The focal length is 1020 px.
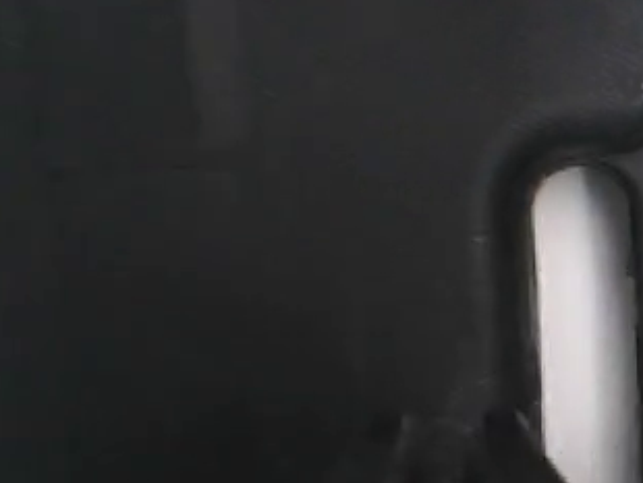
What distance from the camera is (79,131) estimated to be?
0.245 meters

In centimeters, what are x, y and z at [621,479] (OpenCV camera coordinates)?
(8.3, 6.7, 27.8)

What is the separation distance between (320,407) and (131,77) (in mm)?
87

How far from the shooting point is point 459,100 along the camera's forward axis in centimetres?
22.7

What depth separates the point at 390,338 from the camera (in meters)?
0.232

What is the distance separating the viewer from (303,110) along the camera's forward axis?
234mm

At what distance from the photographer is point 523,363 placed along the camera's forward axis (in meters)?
0.234

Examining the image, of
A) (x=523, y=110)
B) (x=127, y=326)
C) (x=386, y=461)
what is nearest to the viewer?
(x=386, y=461)

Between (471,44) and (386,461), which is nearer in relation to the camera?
(386,461)

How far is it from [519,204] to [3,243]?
0.122 metres

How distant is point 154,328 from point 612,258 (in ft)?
0.408

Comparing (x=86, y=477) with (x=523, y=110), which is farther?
(x=86, y=477)

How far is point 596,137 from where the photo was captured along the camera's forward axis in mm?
224

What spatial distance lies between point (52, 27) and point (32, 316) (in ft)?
0.221

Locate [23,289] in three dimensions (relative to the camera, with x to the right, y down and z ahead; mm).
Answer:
(-70, 11, 251)

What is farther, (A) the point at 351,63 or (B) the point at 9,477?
(B) the point at 9,477

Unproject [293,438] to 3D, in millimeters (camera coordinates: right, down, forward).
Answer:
(-6, 45, 237)

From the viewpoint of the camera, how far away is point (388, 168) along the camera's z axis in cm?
23.1

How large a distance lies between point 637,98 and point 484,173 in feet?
0.122

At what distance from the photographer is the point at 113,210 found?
245 mm

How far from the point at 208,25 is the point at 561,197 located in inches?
4.21

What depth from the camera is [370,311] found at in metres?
0.232

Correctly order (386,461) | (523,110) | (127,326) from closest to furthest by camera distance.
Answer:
(386,461) < (523,110) < (127,326)
